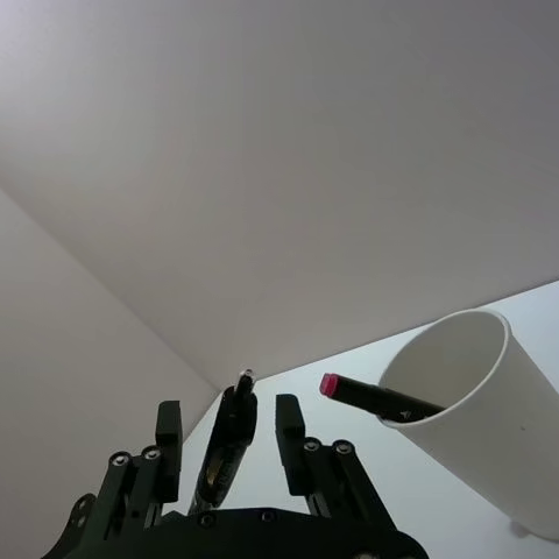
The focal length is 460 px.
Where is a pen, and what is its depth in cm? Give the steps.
Position in the image: (227, 448)
Opposite edges: (210, 439), (246, 450)
Apparent span = √((246 − 210)² + (450 − 439)²) = 38 px
True span ≈ 1.3 cm
Distance = focal length × true span / apparent span = 460 × 1.3 / 38 = 15.7 cm
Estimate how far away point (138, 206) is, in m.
0.69
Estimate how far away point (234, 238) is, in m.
0.63
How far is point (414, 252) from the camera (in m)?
0.48
